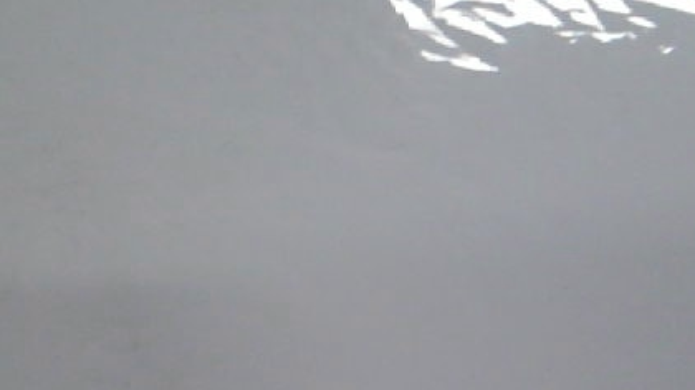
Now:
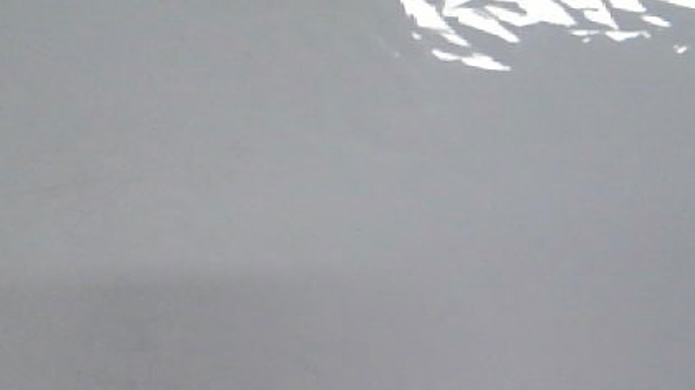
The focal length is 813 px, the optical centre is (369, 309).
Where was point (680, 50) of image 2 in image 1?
[666, 51]
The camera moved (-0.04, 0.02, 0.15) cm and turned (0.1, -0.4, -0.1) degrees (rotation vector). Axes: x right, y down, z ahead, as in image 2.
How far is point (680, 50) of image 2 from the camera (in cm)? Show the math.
Same point in image 1: (666, 51)
Lens distortion: small
With the camera's turn undone = (666, 51) rotated by (-0.1, 0.4, 0.1) degrees = (673, 52)
Parallax in x = 673 - 680 = -7 px, too small to triangulate
Depth ~ 21.3 cm
